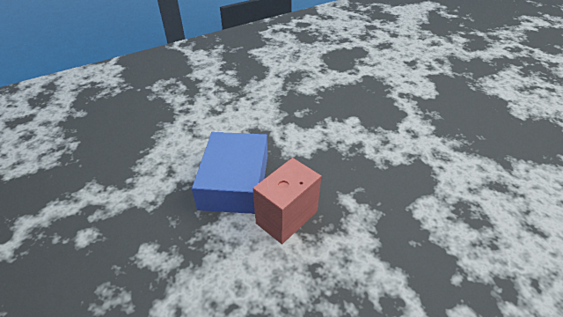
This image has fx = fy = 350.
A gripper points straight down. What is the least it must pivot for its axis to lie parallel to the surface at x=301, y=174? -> 90°
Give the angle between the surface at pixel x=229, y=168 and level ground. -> 0°
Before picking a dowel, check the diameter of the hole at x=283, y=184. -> 12 millimetres
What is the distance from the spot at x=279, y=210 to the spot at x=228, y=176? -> 94 millimetres
